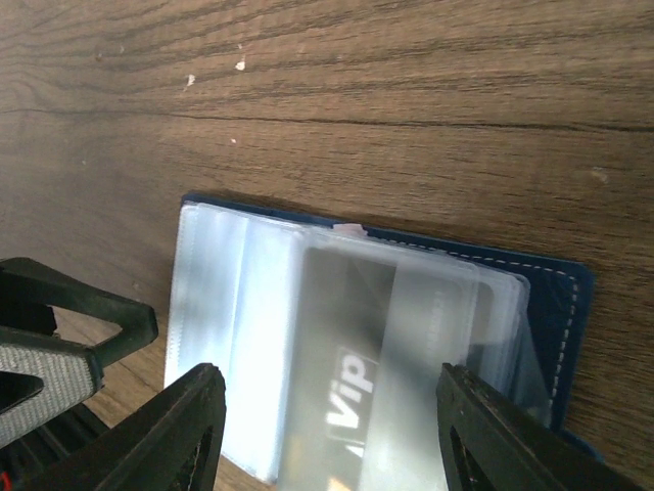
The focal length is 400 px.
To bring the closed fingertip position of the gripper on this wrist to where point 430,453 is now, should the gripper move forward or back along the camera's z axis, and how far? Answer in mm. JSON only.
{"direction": "forward", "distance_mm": 18}

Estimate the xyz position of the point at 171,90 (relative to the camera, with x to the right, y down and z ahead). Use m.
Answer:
(-0.074, -0.074, 0.190)

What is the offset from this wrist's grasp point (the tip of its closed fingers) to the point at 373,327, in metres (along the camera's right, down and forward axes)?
(0.013, -0.009, 0.028)

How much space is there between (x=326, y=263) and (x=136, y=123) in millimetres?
144

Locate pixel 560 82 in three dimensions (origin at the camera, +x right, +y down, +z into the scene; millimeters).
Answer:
(58, -40, 97)

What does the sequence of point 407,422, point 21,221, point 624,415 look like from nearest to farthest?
point 624,415
point 407,422
point 21,221

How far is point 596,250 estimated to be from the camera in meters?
0.093

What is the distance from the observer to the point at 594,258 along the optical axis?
0.094 meters

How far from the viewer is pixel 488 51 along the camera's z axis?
0.106m

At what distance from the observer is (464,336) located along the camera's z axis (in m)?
0.107

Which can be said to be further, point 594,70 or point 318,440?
point 318,440

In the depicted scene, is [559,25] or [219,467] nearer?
[559,25]

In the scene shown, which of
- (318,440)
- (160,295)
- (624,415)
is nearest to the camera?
(624,415)

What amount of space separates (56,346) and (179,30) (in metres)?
0.147

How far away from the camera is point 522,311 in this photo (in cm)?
10.0

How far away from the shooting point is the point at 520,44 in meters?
0.102

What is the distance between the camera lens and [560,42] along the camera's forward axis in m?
0.097

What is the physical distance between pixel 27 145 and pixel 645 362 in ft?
1.240

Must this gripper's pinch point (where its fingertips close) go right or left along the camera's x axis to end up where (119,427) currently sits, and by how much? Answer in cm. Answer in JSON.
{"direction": "left", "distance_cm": 3.5}

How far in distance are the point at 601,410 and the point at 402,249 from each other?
0.062m

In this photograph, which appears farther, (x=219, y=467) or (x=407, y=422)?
(x=219, y=467)

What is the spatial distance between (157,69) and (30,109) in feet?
0.553

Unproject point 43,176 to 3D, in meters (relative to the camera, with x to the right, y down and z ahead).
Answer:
(-0.201, -0.049, 0.282)

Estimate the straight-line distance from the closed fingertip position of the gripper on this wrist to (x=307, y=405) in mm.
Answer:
51

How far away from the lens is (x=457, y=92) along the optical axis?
11.2 centimetres

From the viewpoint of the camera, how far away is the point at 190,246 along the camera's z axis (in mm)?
176

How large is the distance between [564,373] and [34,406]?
15.6cm
